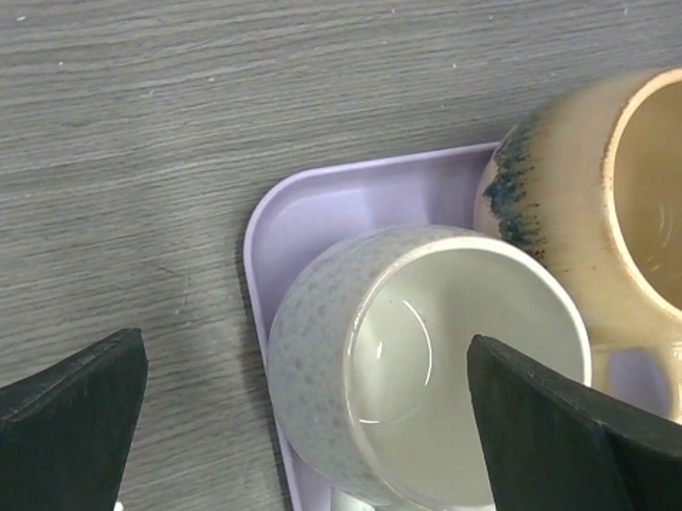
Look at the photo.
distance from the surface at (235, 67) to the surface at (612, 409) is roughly 196 mm
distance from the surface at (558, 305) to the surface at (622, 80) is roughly 80 mm
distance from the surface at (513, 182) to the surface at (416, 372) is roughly 86 mm
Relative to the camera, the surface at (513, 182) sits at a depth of 202 mm.
